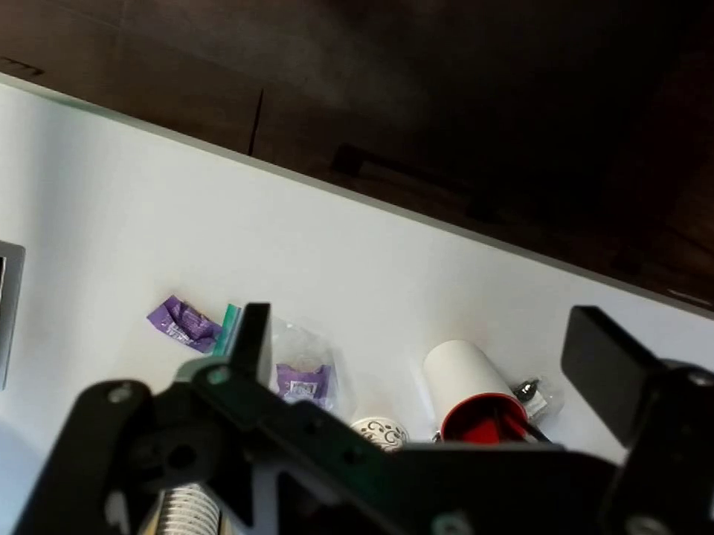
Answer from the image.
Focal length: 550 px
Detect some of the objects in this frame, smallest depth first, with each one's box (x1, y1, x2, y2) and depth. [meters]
purple candy wrapper: [147, 296, 222, 353], 0.584 m
clear plastic bag: [270, 317, 338, 412], 0.630 m
clear plastic bag: [512, 375, 565, 424], 0.672 m

